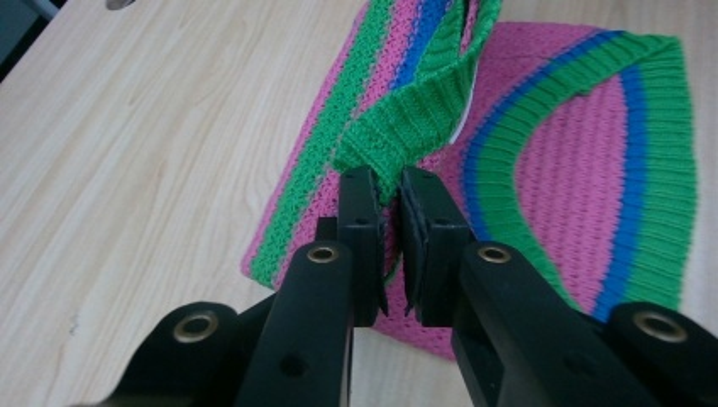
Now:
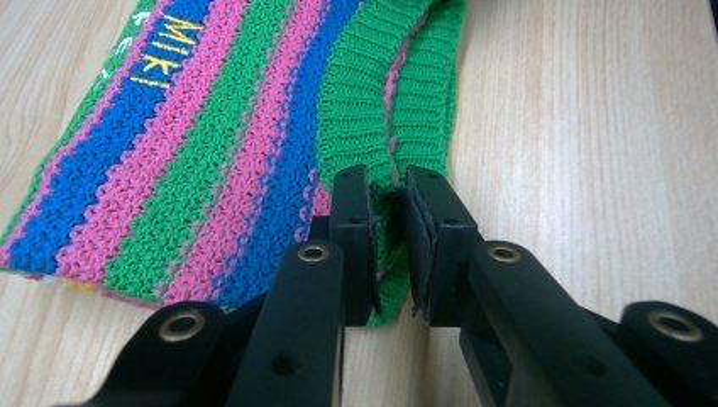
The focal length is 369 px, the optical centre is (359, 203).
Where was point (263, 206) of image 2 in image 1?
hidden
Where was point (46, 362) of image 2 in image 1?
hidden
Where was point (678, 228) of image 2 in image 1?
out of view
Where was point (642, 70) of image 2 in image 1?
out of view
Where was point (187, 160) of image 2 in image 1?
hidden
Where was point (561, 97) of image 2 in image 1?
out of view
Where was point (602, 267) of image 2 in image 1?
out of view
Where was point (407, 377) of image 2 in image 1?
out of view
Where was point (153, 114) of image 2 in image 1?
hidden
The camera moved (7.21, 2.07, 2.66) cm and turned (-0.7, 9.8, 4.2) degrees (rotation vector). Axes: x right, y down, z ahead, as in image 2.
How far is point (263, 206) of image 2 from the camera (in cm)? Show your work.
Same point in image 1: hidden, so can't triangulate
Depth ~ 10.3 cm
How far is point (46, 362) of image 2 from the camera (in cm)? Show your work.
Same point in image 1: hidden, so can't triangulate
Depth ~ 11.8 cm
